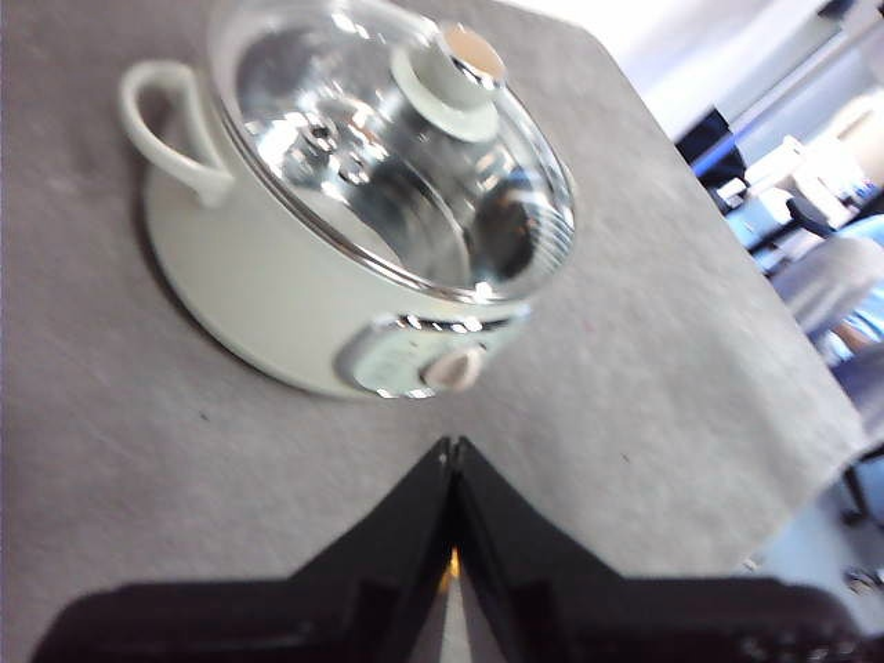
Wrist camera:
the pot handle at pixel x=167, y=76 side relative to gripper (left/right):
Left
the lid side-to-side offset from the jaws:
Left 1.5 inches
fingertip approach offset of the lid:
14.8 inches
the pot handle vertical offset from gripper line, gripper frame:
Up 3.2 inches
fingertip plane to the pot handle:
8.8 inches
